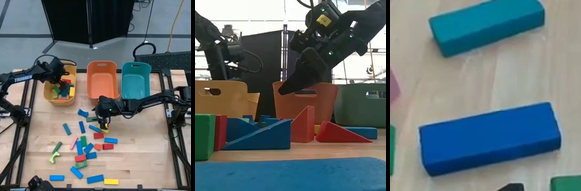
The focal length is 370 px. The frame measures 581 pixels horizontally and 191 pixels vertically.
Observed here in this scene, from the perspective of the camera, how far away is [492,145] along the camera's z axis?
19.3 cm

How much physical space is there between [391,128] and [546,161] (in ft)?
0.28

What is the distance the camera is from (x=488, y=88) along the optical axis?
0.23 m

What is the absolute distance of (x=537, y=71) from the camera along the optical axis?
0.24 meters

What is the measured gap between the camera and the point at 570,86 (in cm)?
22.7

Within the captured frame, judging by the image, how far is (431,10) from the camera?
281 millimetres

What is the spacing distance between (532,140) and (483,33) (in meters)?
0.09

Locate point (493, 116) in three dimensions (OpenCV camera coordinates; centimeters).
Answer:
(0.5, 1.1, 20.3)

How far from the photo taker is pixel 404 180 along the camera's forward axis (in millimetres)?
203

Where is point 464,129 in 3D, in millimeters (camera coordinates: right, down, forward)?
(-10, 18, 201)

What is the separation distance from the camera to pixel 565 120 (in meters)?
0.21

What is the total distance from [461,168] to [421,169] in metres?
0.02

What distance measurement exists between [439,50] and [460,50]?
1.4cm

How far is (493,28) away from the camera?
0.811ft

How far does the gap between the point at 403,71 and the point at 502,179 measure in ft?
0.32

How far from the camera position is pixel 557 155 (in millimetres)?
199

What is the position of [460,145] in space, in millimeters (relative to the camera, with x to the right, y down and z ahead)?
(-12, 26, 195)
